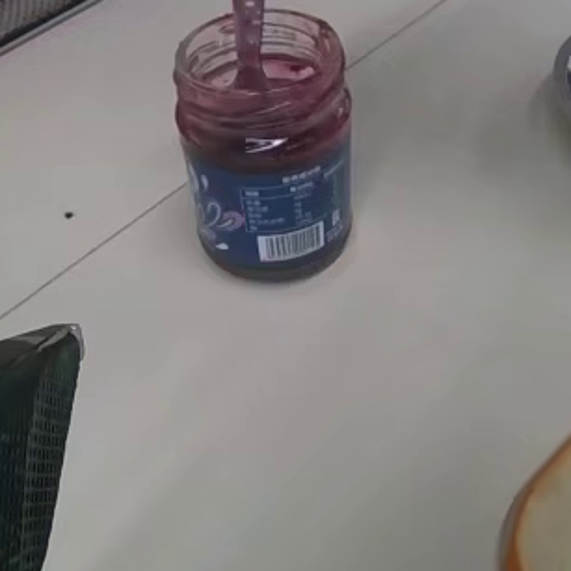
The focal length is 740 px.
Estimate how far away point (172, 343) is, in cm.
25.4
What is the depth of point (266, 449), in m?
0.223
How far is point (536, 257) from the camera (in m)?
0.267
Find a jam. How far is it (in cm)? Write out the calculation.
Pixel: (265, 144)
Endpoints: (184, 149), (349, 141)
Size in the image = √((349 − 184)² + (149 − 141)²) = 165 px
Actual size ≈ 5.3 cm
Distance from the camera = focal length × actual size ÷ size in the image = 740 × 5.3 ÷ 165 = 23.8 cm
